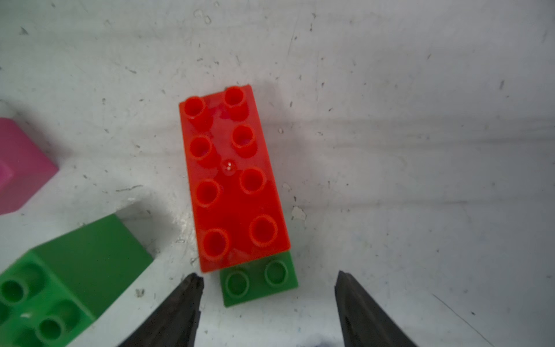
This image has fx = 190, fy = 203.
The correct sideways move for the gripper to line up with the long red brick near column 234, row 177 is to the left.
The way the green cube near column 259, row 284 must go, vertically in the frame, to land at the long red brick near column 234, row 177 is up.
